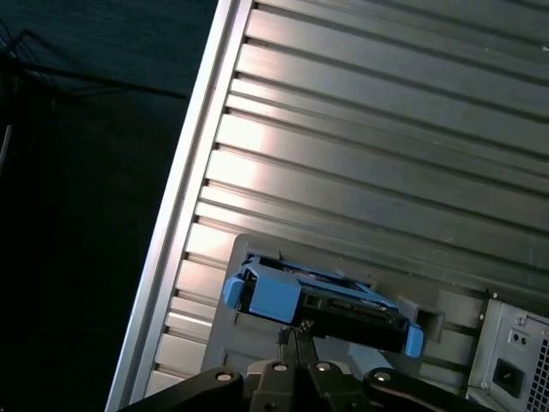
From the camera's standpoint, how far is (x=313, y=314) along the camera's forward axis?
0.199m

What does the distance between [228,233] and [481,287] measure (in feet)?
0.889

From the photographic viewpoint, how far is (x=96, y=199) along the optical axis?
3.742 feet

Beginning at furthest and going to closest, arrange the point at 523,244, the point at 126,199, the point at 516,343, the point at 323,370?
the point at 126,199
the point at 523,244
the point at 516,343
the point at 323,370

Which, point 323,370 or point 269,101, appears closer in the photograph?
point 323,370

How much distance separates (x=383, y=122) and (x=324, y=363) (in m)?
0.298

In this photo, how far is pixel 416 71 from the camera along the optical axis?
0.358 m

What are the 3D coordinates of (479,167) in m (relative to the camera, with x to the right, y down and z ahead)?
(0.217, -0.045, 0.357)

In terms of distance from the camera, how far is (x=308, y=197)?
1.168 ft

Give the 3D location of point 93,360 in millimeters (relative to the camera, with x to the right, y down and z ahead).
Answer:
(-609, 504, 1127)

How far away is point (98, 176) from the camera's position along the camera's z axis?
114.3 centimetres

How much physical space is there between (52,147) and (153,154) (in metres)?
0.352

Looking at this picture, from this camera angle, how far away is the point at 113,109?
1149 mm

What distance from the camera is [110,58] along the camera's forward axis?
116.3 cm

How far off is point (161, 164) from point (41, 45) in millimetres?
607

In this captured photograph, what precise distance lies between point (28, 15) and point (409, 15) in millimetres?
1380

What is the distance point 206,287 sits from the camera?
35.2 centimetres

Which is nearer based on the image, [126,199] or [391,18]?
[391,18]

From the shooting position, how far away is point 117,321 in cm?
112.6

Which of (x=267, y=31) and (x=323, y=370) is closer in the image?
(x=323, y=370)

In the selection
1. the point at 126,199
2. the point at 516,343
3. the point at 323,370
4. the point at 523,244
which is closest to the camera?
the point at 323,370

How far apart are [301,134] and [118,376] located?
1.034 feet

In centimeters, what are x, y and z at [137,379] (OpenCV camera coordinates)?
(-14.2, 17.6, 34.8)
